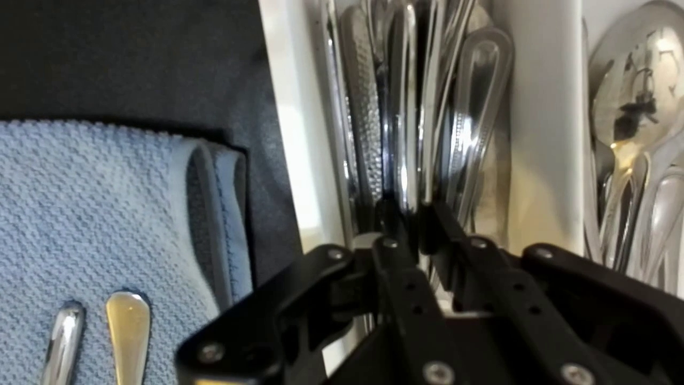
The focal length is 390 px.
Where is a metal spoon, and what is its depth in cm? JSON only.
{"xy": [129, 320], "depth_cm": 18.6}
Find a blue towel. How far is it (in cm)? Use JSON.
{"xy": [122, 210], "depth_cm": 17.0}
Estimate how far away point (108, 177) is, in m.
0.162
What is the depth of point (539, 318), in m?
0.086
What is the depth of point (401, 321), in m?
0.085
